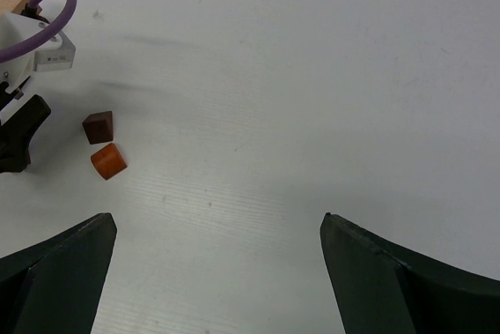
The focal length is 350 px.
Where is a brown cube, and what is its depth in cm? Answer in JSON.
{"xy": [98, 125], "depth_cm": 40.2}
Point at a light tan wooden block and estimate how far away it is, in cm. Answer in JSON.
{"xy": [11, 2], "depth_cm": 41.4}
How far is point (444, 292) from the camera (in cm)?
6.7
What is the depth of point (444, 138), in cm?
36.5
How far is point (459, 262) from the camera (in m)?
0.332
